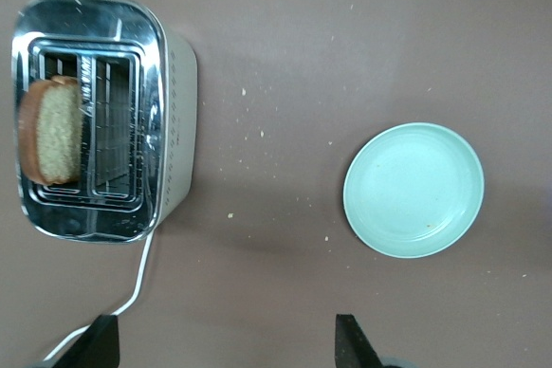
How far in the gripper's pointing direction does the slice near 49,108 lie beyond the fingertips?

About 18.2 centimetres along the axis.

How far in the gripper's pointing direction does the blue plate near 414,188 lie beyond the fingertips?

About 37.5 centimetres along the axis.

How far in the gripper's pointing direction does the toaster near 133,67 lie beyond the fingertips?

About 19.9 centimetres along the axis.

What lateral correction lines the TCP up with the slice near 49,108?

17.6 centimetres to the left to line up with the slice near 49,108.

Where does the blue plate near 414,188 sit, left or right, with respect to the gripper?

From what I can see, right.

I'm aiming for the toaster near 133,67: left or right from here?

I'd say left.

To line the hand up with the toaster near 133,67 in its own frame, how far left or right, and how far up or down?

In the gripper's own frame, pointing the fingers straight at the toaster near 133,67 calls for a shift of 10.3 centimetres to the left and 15.6 centimetres up.

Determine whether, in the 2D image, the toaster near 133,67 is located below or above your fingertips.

The toaster near 133,67 appears above the fingertips in the 2D image.

